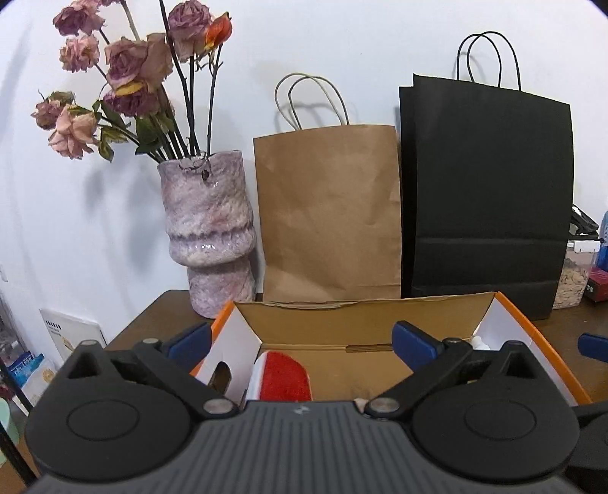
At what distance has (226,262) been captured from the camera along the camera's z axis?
381 mm

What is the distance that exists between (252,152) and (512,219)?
0.400 meters

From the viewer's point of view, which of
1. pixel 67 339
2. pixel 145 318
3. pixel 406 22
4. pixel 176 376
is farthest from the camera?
pixel 67 339

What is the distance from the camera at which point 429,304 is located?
0.307 metres

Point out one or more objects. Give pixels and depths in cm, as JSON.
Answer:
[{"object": "plain white wall", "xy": [342, 45], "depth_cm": 35.2}]

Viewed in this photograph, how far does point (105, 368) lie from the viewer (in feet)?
0.219

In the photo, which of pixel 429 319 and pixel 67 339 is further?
pixel 67 339

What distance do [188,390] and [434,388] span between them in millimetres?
67

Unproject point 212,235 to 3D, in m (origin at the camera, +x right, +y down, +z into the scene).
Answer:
(-0.121, -0.024, 0.365)

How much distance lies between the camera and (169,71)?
25.1 cm

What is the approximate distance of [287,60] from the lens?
0.374 metres

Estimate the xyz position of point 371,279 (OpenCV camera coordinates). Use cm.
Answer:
(9.6, 3.5, 38.5)

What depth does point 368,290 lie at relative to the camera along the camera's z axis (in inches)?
15.23

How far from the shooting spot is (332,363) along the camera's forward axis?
0.315 metres

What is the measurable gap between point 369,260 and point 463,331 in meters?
0.162

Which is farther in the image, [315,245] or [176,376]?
[315,245]

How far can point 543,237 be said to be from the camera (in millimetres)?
288

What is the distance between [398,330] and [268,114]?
0.395 meters
